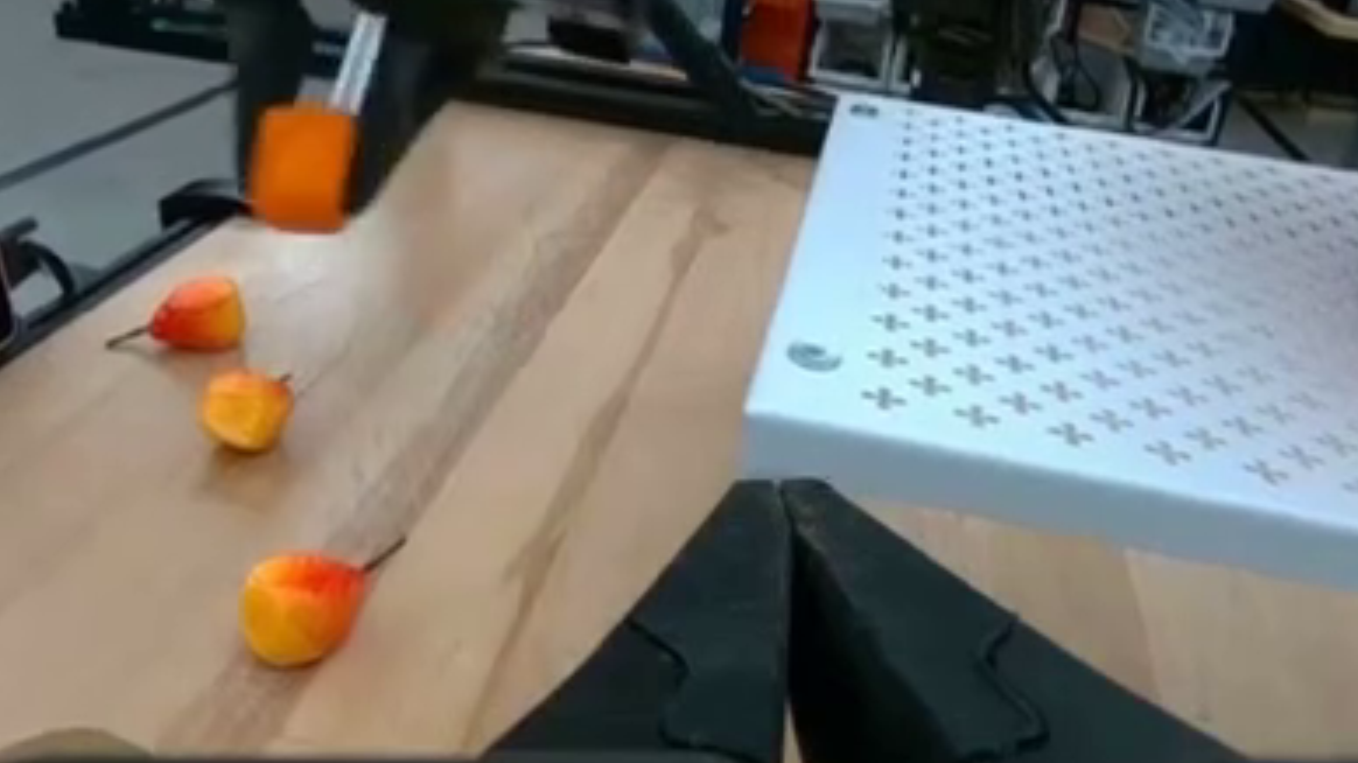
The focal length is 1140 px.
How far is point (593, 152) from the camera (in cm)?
72.3
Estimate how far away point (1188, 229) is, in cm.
29.3
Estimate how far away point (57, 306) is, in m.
0.469
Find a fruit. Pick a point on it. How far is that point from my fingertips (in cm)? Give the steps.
Where the fingertips would meet: at (773, 526), depth ≈ 10.9 cm
Fruit: at (250, 397), depth ≈ 38.8 cm
Forward = object depth − fingertip depth = 38.8 − 10.9 = 27.9 cm
Right of the fingertips ≈ -15.2 cm
Down from the fingertips ≈ 0.3 cm
Straight-line distance = √(forward² + right² + down²) = √(27.9² + (-15.2)² + 0.3²) = 31.8 cm
